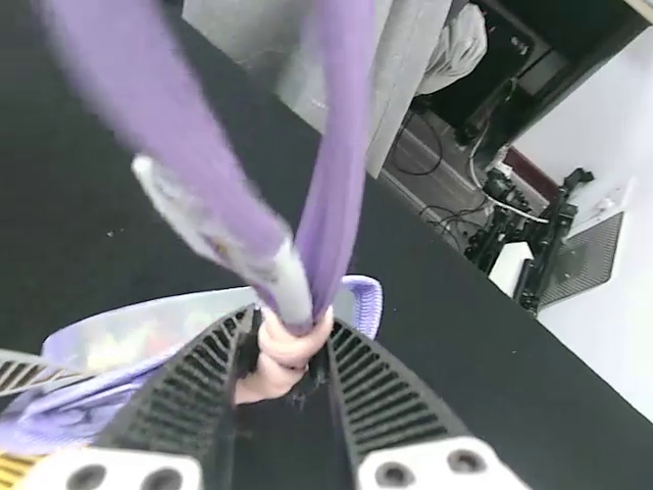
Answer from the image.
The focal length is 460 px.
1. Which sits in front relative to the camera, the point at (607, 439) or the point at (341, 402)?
The point at (341, 402).
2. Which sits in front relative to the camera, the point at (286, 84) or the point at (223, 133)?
The point at (223, 133).
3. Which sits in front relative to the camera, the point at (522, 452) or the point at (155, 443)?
The point at (155, 443).
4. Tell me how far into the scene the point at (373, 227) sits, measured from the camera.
43.3 cm.
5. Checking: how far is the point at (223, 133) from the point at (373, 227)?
16.2 cm.
